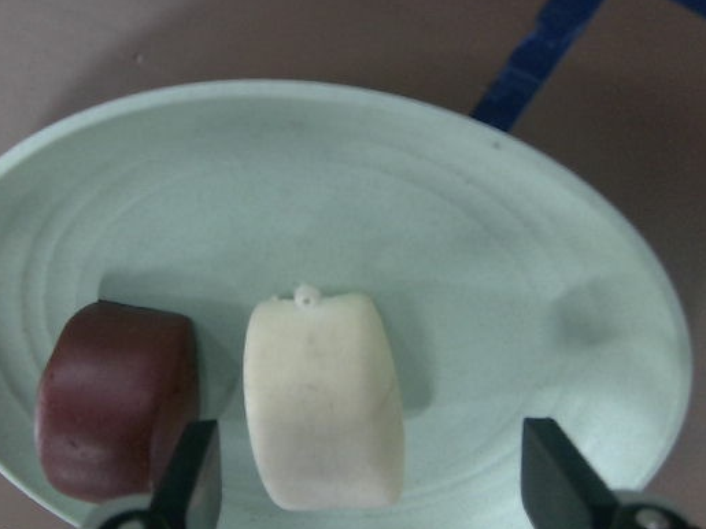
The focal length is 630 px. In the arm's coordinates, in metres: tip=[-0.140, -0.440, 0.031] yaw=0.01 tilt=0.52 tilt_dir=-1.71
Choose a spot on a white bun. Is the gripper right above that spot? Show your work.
White bun: at (324, 396)
Spot straight below the gripper: (368, 446)
Offset right in the image ≈ -0.011 m
Offset up in the image ≈ 0.018 m
Image right, in the arm's axes = (cos(yaw), sin(yaw)) = (cos(0.01), sin(0.01)) = (1.000, 0.010)
Image up, in the arm's axes = (-sin(yaw), cos(yaw)) = (-0.010, 1.000)
Move = offset right · image right + offset up · image up = -0.011 · (1.000, 0.010) + 0.018 · (-0.010, 1.000) = (-0.011, 0.018) m
New position = tip + move = (-0.140, -0.440) + (-0.011, 0.018) = (-0.151, -0.422) m
Distance to move = √((-0.011)² + 0.018²) = 0.021 m
Lined up (within 0.02 m)? 0.021 ≥ 0.02, so no
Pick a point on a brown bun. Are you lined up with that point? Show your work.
Brown bun: at (111, 394)
Spot straight below the gripper: (368, 446)
Offset right in the image ≈ -0.066 m
Offset up in the image ≈ 0.010 m
Image right, in the arm's axes = (cos(yaw), sin(yaw)) = (cos(0.01), sin(0.01)) = (1.000, 0.010)
Image up, in the arm's axes = (-sin(yaw), cos(yaw)) = (-0.010, 1.000)
Move = offset right · image right + offset up · image up = -0.066 · (1.000, 0.010) + 0.010 · (-0.010, 1.000) = (-0.066, 0.009) m
New position = tip + move = (-0.140, -0.440) + (-0.066, 0.009) = (-0.206, -0.431) m
Distance to move = √((-0.066)² + 0.009²) = 0.067 m
Lined up (within 0.02 m)? 0.067 ≥ 0.02, so no
